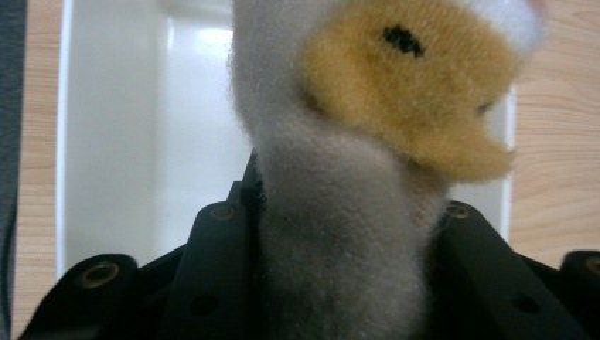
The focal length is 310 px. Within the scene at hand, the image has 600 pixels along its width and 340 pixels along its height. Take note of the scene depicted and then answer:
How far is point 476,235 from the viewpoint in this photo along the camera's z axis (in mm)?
69

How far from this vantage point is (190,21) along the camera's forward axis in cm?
20.7

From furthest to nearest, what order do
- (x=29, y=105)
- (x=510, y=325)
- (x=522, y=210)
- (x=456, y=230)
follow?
(x=522, y=210)
(x=29, y=105)
(x=456, y=230)
(x=510, y=325)

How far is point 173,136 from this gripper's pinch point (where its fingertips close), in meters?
0.139

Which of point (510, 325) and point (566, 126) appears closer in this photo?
point (510, 325)

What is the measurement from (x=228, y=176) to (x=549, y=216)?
0.284 meters

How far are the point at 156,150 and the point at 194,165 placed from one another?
2.6 centimetres

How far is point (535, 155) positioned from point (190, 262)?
1.025 ft

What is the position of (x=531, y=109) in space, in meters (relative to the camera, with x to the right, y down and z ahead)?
(0.205, -0.052, 0.267)

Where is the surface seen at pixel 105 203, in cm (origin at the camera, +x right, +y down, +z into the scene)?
(-12.0, 2.1, 18.9)

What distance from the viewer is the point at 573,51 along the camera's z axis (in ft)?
0.899

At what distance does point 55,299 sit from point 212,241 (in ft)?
0.095

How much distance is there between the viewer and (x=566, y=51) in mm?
272

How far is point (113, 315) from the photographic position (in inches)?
2.04

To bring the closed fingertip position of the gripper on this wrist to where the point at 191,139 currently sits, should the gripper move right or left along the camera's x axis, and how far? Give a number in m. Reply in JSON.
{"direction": "left", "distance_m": 0.084}

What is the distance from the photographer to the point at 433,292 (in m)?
0.066

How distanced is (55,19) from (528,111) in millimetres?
361

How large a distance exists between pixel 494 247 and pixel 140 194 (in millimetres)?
200

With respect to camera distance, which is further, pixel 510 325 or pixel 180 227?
pixel 180 227

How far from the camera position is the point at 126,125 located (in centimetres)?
19.3

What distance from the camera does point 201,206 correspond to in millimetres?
215

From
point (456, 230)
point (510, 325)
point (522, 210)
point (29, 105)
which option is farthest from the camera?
point (522, 210)

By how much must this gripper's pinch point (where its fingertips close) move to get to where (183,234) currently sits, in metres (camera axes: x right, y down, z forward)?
(-0.091, 0.039, 0.100)

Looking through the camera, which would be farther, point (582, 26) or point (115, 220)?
point (582, 26)

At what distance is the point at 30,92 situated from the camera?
0.184m

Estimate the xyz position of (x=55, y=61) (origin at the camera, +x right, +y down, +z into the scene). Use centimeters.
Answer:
(-14.9, -6.6, 18.6)

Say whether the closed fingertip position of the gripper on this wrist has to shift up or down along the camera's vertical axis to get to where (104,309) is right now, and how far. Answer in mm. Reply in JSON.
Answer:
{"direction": "down", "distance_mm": 18}
